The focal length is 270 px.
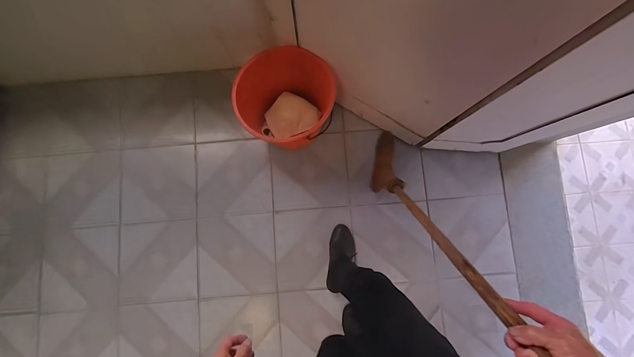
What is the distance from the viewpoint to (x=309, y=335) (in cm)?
105.7

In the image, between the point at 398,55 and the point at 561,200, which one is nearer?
the point at 398,55

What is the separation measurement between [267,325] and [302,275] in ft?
0.741

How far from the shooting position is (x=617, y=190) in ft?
3.710

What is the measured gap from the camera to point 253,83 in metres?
0.935

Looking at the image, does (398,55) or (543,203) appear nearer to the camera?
(398,55)

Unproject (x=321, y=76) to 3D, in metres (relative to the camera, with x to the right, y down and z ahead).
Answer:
(0.015, -0.341, 0.911)

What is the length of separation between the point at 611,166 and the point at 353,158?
1119 millimetres

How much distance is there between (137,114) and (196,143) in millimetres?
300

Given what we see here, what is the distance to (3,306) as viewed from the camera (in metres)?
1.032

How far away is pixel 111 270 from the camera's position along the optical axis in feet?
3.521

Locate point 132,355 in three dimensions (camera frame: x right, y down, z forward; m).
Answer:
(-0.697, 0.667, 1.033)

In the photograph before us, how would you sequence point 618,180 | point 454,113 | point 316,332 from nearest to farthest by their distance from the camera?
point 454,113 < point 316,332 < point 618,180

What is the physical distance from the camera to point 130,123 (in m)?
1.186

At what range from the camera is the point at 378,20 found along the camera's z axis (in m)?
0.851

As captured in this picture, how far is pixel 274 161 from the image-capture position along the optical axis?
1.126 metres

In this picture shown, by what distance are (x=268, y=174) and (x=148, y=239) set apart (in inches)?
21.34

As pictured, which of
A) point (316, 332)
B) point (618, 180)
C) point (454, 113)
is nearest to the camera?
point (454, 113)

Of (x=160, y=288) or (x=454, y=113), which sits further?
(x=160, y=288)

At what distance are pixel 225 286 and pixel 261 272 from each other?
0.151m

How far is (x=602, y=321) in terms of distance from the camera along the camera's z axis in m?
1.093

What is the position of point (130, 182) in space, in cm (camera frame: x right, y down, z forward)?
(-78.7, 1.7, 115.0)

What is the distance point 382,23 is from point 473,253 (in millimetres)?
928
